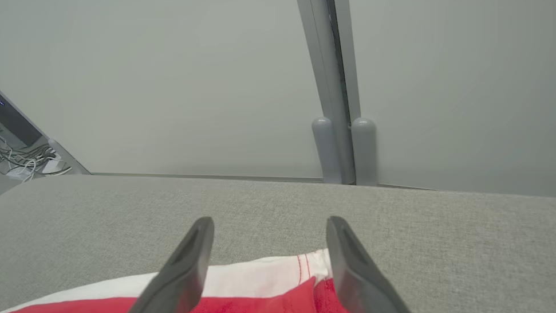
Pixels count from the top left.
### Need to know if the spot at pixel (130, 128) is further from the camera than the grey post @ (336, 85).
yes

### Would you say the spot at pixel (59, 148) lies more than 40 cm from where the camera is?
yes

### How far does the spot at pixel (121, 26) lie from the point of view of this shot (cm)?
55.6 cm

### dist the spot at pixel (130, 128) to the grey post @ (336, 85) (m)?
0.568 m

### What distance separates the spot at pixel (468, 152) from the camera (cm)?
47.7 cm

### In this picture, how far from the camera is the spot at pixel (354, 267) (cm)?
7.9 cm

